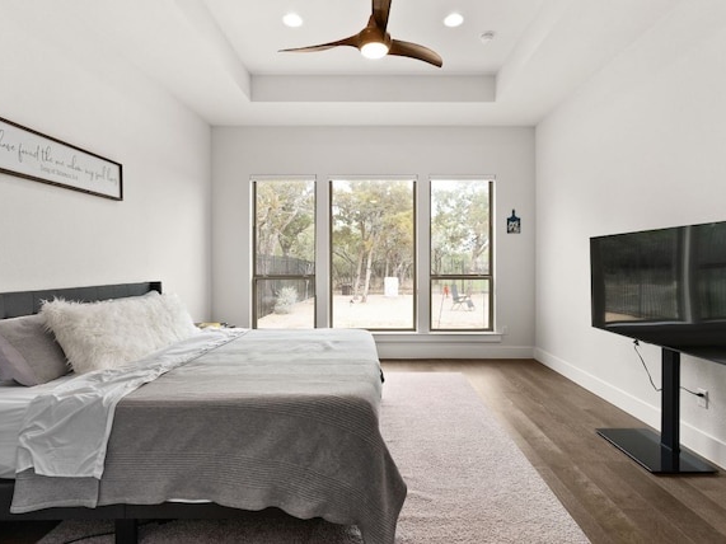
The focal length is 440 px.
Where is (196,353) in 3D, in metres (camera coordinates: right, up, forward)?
(-1.05, -0.52, 2.80)

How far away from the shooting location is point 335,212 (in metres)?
5.53

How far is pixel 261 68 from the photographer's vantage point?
4450 millimetres

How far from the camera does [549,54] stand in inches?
140

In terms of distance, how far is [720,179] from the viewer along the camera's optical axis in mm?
2591

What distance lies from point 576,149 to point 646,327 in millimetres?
2205

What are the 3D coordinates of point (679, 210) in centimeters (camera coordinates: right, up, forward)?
(212, 41, 293)

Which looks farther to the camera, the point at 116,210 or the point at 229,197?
the point at 229,197

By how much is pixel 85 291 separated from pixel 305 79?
293 centimetres

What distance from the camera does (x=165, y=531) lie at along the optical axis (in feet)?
6.52

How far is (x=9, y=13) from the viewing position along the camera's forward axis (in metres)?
2.45

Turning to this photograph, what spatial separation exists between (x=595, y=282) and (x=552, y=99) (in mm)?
2166

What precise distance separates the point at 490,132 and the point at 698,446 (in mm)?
3857

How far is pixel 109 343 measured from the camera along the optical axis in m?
2.49

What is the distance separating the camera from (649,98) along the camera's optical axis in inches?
126

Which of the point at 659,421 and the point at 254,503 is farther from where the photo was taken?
the point at 659,421

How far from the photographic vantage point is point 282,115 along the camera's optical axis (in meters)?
4.96

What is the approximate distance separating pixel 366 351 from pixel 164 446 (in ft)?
4.55

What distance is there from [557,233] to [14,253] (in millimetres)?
4639

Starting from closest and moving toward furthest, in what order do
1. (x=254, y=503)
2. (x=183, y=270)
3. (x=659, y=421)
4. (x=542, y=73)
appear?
(x=254, y=503), (x=659, y=421), (x=542, y=73), (x=183, y=270)

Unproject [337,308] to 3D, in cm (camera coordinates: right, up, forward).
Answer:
(-32, -45, 556)

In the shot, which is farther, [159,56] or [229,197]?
[229,197]

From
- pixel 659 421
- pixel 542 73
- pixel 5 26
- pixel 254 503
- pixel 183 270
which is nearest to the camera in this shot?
pixel 254 503
